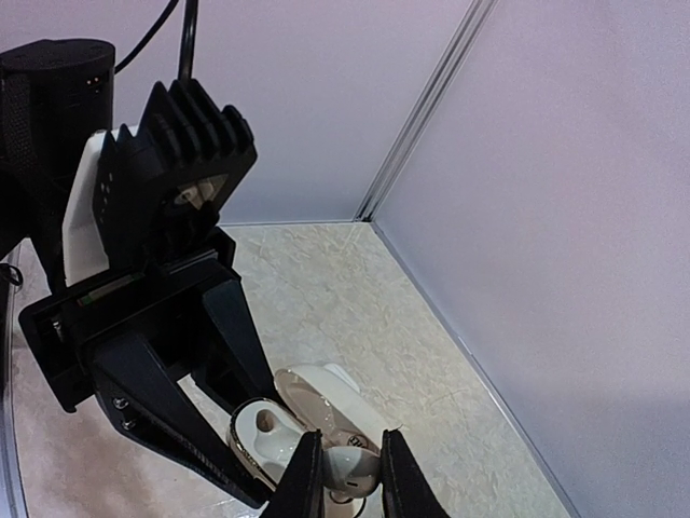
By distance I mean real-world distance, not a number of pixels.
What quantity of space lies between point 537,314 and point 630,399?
221 millimetres

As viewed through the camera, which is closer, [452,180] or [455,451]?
[455,451]

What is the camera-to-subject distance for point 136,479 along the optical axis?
0.976ft

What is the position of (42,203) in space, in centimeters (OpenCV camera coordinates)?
(-15.1, -2.7, 13.8)

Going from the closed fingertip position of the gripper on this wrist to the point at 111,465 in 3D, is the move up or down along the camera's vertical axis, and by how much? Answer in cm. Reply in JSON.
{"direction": "down", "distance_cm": 17.0}

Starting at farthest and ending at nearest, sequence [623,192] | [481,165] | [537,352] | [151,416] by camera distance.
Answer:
1. [481,165]
2. [537,352]
3. [623,192]
4. [151,416]

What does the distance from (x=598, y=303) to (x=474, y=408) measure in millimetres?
268

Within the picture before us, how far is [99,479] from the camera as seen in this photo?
0.277 metres

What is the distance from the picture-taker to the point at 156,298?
0.124 metres

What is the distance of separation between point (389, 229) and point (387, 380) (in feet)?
1.301

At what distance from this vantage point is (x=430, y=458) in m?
0.464

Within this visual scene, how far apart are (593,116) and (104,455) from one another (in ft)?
2.610

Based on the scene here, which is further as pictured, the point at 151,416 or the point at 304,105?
the point at 304,105

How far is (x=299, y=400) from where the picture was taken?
11.4 cm

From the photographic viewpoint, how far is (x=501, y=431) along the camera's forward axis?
546 mm

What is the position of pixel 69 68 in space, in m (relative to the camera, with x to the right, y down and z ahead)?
(-0.111, -0.076, 0.105)

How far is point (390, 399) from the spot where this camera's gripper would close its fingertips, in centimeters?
45.7

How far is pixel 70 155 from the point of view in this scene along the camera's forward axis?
128mm

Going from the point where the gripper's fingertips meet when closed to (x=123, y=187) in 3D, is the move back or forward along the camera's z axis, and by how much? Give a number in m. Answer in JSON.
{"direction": "back", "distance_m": 0.020}

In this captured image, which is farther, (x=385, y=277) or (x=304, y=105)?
(x=385, y=277)

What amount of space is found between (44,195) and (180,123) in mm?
126

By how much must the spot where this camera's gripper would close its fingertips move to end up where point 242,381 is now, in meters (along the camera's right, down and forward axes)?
(-0.041, -0.006, 0.038)

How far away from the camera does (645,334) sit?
413 millimetres

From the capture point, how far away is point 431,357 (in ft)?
2.012

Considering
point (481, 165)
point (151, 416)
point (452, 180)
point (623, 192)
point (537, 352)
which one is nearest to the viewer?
point (151, 416)

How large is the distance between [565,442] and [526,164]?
1.620 feet

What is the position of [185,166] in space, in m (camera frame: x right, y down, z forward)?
(-0.035, -0.020, 0.073)
